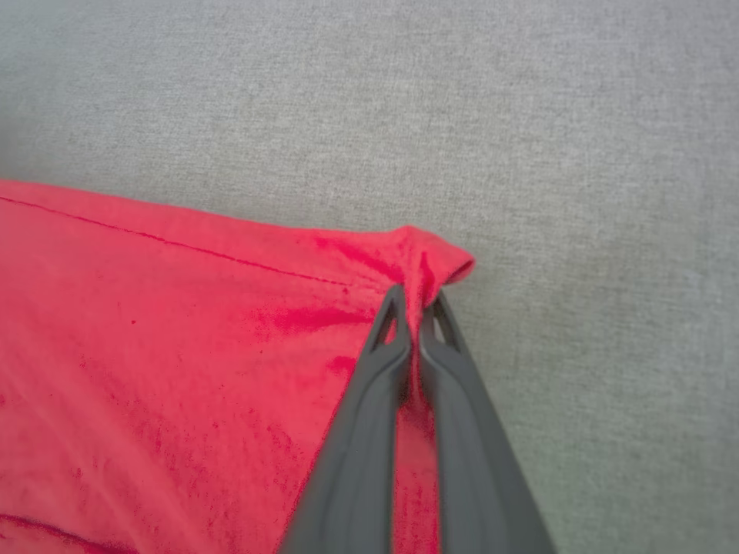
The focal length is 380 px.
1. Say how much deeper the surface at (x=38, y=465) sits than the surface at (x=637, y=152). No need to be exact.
45 mm
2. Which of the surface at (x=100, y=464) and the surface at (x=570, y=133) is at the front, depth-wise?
The surface at (x=570, y=133)
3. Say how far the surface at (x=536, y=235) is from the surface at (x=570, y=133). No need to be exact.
51 mm
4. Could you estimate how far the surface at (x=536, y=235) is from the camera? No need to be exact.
149 mm
